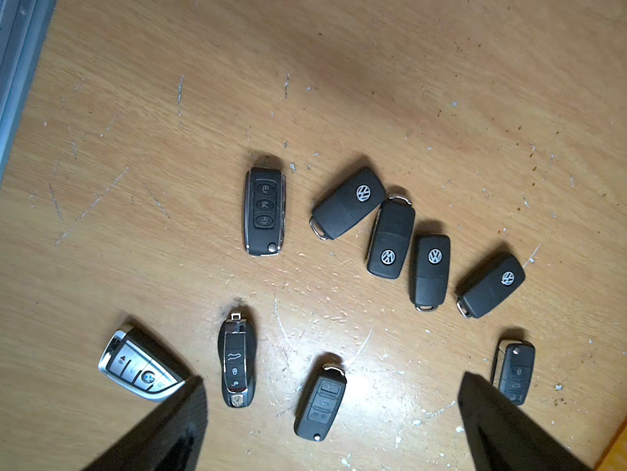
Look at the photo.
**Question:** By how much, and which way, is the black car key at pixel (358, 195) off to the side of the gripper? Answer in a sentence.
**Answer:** Laterally, the black car key at pixel (358, 195) lies away from the gripper tips by 2.4 centimetres to the right.

